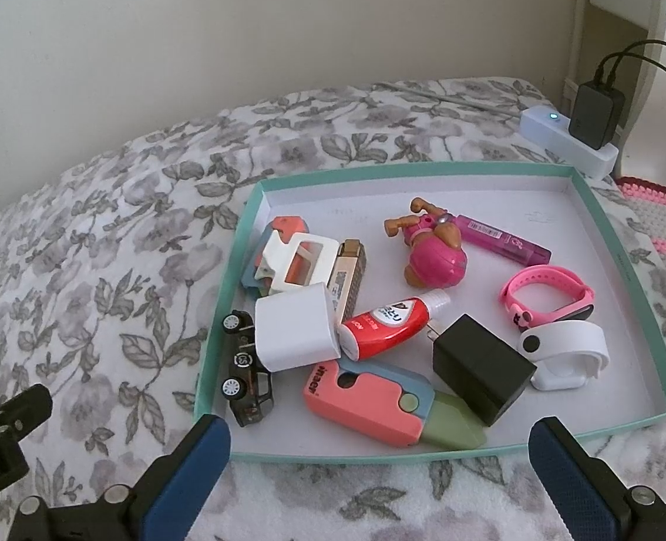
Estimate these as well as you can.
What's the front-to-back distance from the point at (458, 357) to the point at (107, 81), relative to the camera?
It's 346 mm farther away.
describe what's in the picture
A shallow white box with a teal rim holds a mix of small toys, a red tube, wristbands and other little items, with gripper fingers showing at the bottom of the view.
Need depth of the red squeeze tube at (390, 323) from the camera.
198 mm.
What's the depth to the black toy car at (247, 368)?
The black toy car at (247, 368) sits about 202 mm away.
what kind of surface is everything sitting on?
a grey and white floral fabric
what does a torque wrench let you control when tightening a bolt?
how much torque is applied
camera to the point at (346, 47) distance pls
499 mm, roughly.
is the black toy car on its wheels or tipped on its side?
tipped on its side
